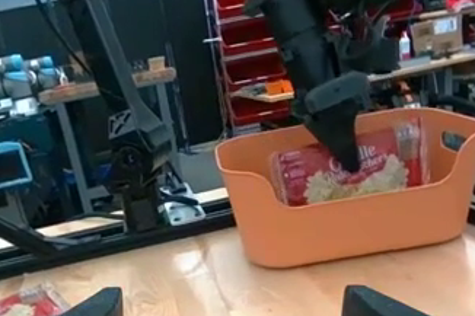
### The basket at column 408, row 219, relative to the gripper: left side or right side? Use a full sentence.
Relative to the gripper, the basket is on the right.

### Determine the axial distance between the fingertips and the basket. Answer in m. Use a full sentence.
The forward offset of the basket from the gripper's fingertips along the approach axis is 0.346 metres.

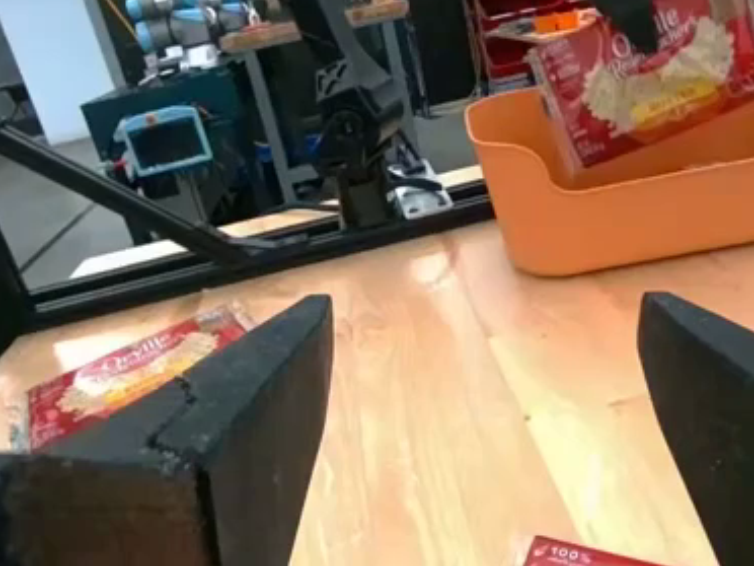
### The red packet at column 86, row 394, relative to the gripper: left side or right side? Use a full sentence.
Relative to the gripper, the red packet at column 86, row 394 is on the left.

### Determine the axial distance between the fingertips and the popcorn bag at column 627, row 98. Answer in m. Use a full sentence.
The forward offset of the popcorn bag at column 627, row 98 from the gripper's fingertips along the approach axis is 0.405 metres.

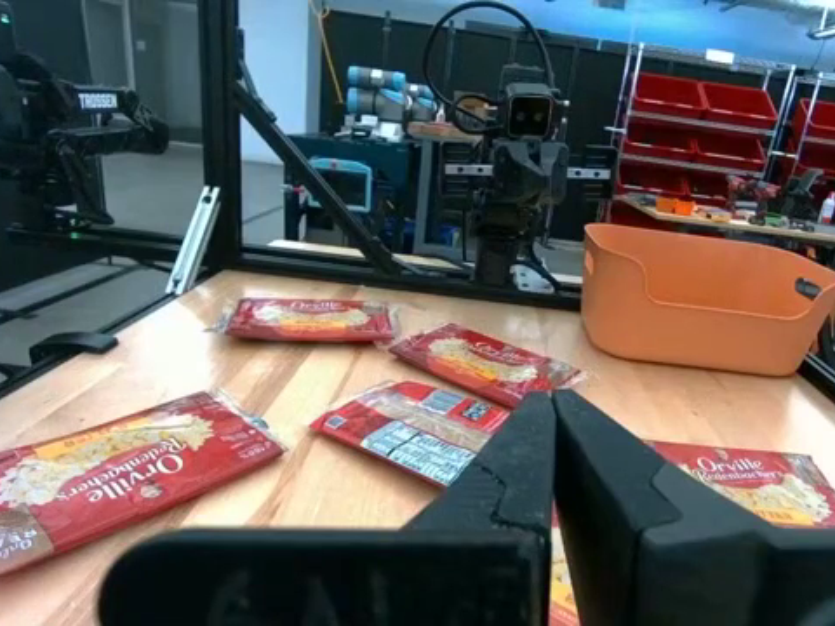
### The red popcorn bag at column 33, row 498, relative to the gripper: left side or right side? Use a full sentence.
Relative to the gripper, the red popcorn bag at column 33, row 498 is on the left.

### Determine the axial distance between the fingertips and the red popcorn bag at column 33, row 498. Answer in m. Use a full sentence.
The forward offset of the red popcorn bag at column 33, row 498 from the gripper's fingertips along the approach axis is 0.145 metres.

